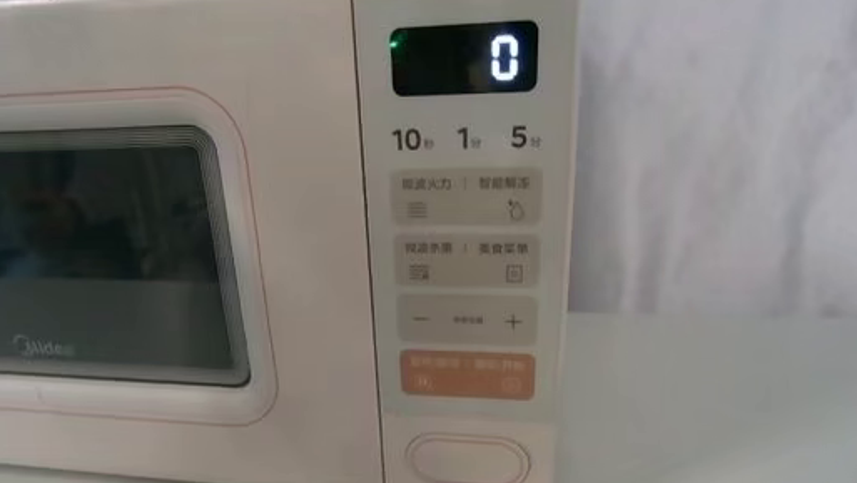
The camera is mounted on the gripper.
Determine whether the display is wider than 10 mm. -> yes
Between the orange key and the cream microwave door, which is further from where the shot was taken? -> It would be the cream microwave door.
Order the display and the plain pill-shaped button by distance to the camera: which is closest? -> I'd say the display.
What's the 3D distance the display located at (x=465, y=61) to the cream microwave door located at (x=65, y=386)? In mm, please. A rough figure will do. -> I'd say 256 mm.
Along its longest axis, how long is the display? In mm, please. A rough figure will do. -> I'd put the display at 52 mm.
